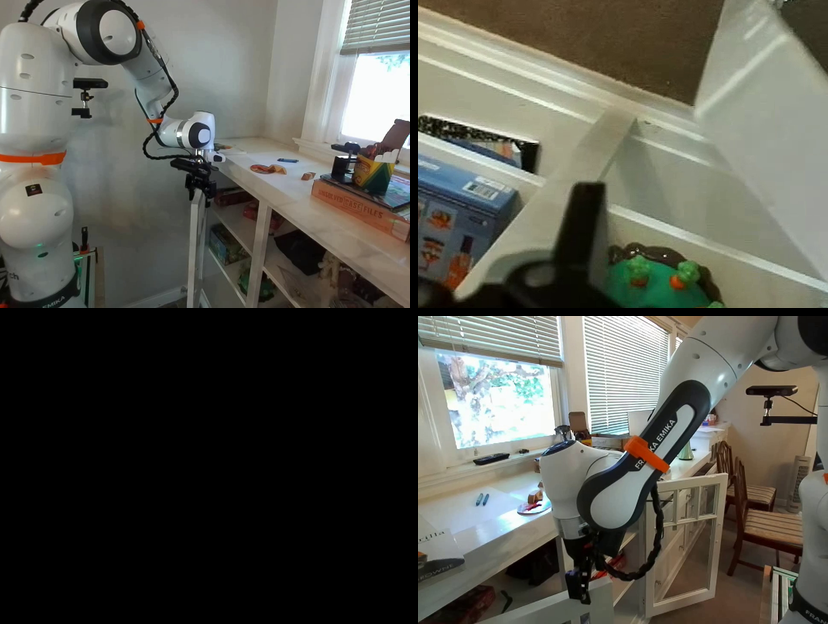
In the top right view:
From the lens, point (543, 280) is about 4.5 inches away.
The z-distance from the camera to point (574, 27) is 44.2 inches.
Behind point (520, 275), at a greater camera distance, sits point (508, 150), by 36.9 inches.
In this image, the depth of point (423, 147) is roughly 30.3 inches.
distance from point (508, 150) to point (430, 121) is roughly 5.3 inches
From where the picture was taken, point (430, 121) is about 42.5 inches away.
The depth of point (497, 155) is 41.2 inches.
